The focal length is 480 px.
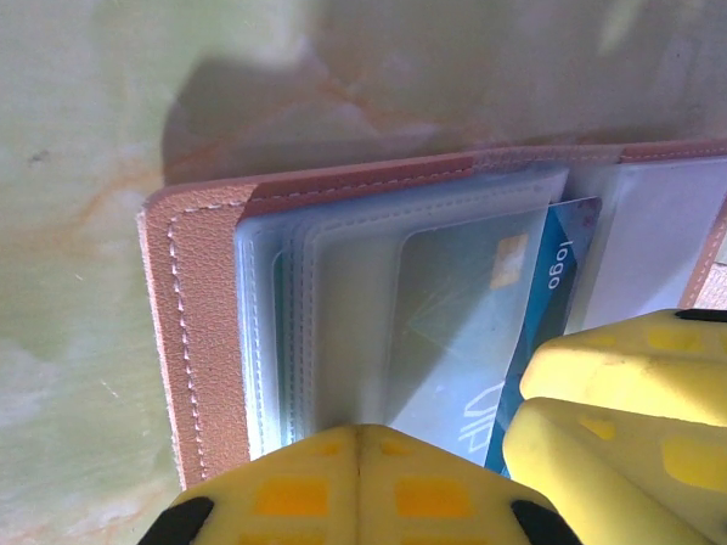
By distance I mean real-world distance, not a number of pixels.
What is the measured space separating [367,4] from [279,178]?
0.094 ft

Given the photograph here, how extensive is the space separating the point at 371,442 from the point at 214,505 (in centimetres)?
2.9

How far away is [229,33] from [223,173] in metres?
0.019

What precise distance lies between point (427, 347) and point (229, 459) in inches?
1.69

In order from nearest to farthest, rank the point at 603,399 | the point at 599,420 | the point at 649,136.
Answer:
the point at 599,420 < the point at 603,399 < the point at 649,136

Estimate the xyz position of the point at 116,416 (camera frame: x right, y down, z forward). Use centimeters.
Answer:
(-4.1, 2.4, 7.7)

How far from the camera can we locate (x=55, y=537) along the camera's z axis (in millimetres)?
81

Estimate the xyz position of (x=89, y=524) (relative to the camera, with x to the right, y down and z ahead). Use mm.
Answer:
(-49, 45, 84)

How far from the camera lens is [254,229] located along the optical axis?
0.223 feet

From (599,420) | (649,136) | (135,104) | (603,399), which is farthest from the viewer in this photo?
(649,136)

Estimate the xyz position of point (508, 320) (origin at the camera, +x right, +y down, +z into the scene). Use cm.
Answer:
(3.1, 1.0, 10.1)

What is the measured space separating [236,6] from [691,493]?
89 millimetres

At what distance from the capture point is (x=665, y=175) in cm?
11.3

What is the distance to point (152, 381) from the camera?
78 millimetres

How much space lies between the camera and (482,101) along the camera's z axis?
3.50 inches

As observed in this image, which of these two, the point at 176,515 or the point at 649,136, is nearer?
the point at 176,515

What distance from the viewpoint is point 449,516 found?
6.1cm

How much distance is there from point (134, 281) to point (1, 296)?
0.053 ft

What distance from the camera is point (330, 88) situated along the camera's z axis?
0.072 meters

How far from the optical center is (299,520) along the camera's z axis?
6.0cm

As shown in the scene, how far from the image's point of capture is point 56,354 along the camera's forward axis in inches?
2.67

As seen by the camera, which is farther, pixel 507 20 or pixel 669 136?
pixel 669 136

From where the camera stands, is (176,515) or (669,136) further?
(669,136)
